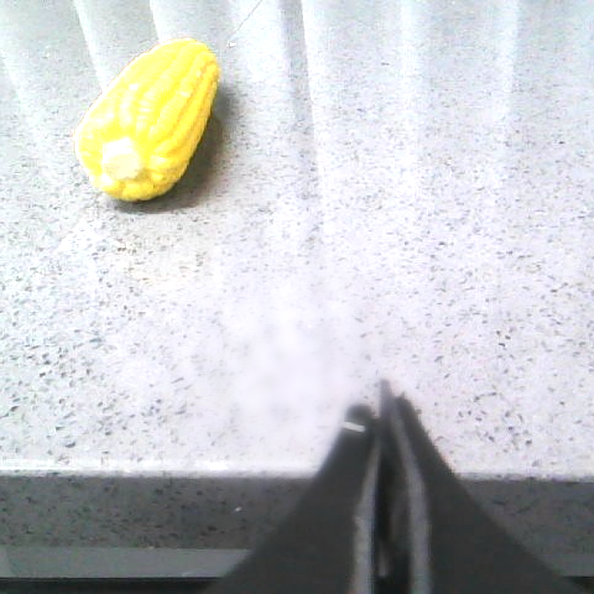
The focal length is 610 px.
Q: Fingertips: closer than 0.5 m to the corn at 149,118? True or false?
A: true
